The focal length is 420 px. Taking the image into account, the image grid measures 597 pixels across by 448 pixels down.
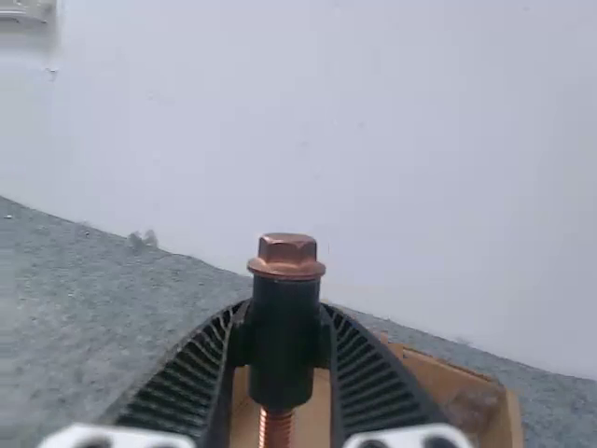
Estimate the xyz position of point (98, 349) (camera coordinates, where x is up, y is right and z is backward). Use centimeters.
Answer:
(-8.6, -14.4, -28.9)

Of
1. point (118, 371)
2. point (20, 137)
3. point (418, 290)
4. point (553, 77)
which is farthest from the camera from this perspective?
point (20, 137)

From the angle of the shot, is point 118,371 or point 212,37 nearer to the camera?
point 118,371

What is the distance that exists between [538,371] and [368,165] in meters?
0.233

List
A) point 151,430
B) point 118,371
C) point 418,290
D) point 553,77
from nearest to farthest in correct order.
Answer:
point 151,430 → point 118,371 → point 553,77 → point 418,290

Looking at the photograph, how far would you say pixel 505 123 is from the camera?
0.354 metres

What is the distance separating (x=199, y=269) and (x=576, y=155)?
365mm

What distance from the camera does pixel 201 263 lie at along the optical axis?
0.463 meters

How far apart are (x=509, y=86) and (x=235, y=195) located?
0.276m

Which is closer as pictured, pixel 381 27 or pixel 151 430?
pixel 151 430

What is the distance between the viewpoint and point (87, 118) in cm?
49.5

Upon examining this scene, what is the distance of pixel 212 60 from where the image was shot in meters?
0.433

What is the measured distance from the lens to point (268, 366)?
11.4cm

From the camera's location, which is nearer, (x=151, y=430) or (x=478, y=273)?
(x=151, y=430)

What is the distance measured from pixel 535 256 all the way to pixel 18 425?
385 mm

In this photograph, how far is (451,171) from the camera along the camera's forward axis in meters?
0.375

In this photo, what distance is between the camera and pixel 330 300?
1.412 feet

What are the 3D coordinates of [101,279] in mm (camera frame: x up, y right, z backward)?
(-51, -191, -390)

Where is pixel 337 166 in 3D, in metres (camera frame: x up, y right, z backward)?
(0.056, 0.028, -0.407)

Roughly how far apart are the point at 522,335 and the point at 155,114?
0.431 meters

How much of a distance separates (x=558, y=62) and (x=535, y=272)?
173mm

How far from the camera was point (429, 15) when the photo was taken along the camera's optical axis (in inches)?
14.11

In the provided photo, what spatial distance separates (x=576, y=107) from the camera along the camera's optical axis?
1.097 feet
